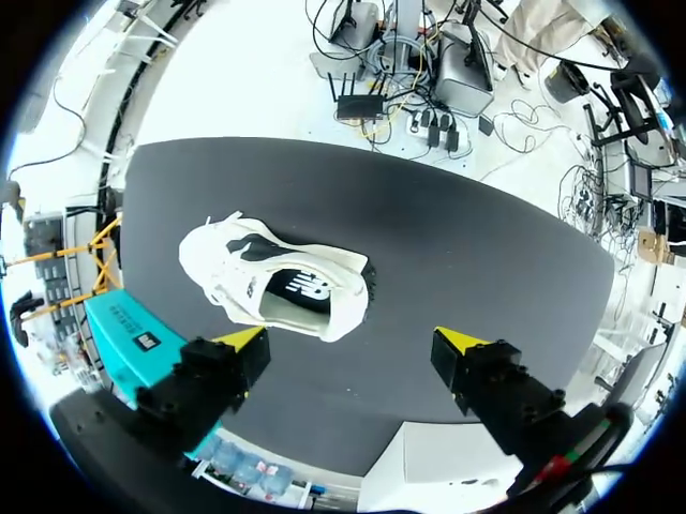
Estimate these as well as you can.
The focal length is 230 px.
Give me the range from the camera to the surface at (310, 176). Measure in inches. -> 11.2 in
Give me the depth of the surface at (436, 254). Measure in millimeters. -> 274 mm
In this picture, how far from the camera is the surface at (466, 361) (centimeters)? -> 6.7 cm
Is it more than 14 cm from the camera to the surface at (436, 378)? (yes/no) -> yes
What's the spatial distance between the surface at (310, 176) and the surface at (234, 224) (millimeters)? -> 119 mm
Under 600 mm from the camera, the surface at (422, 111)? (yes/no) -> no
